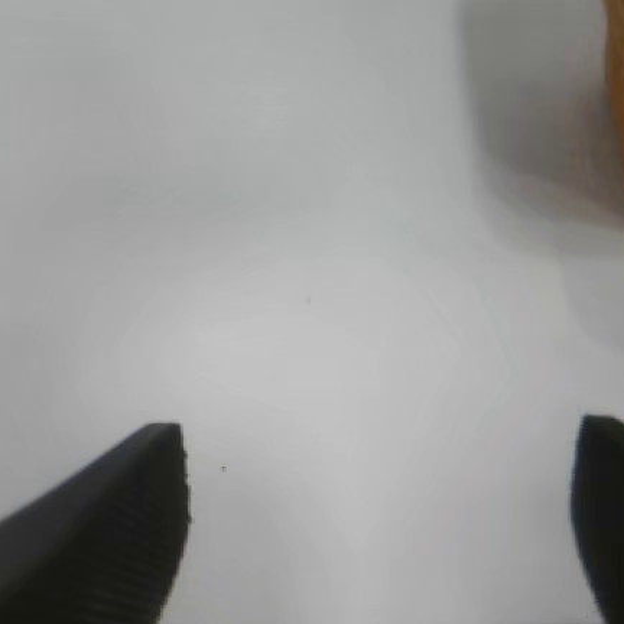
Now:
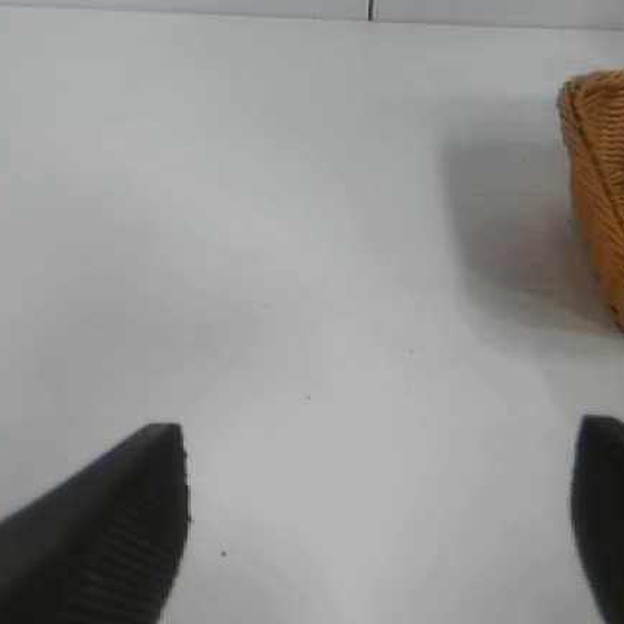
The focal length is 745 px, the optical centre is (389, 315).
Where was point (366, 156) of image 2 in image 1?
[374, 13]
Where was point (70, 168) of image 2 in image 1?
[39, 22]
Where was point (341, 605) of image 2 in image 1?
[341, 517]
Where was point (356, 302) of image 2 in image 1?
[360, 188]
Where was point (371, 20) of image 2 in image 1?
out of view
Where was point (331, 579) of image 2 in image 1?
[330, 491]
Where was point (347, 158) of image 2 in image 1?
[352, 14]
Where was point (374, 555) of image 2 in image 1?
[376, 466]
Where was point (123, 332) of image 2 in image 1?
[106, 219]
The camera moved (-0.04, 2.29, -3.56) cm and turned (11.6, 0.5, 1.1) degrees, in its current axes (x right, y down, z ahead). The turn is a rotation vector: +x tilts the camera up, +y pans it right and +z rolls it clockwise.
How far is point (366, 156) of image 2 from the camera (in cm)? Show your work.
In image 1: (374, 13)
Lens distortion: small
Without the rotation = (374, 13) rotated by (-11.6, -0.5, -1.1) degrees = (364, 178)
Disparity in y = 178 - 156 = 22 px
Pixels from centre = 178 - 315 = -137 px
Depth = (focal length * move down - pixels from centre * move ahead) / disparity = (745 * 2.29 - (-137) * (-3.56)) / 22 = (1706.05 - 487.72) / 22 = 1218.33 / 22 = 55.4 cm
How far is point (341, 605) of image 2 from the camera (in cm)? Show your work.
In image 1: (341, 517)
Lens distortion: small
Without the rotation = (341, 517) rotated by (-11.6, -0.5, -1.1) degrees = (336, 692)
Disparity in y = 692 - 605 = 87 px
Pixels from centre = 692 - 315 = 377 px
Depth = (focal length * move down - pixels from centre * move ahead) / disparity = (745 * 2.29 - 377 * (-3.56)) / 87 = (1706.05 - (-1342.12)) / 87 = 3048.17 / 87 = 35.0 cm
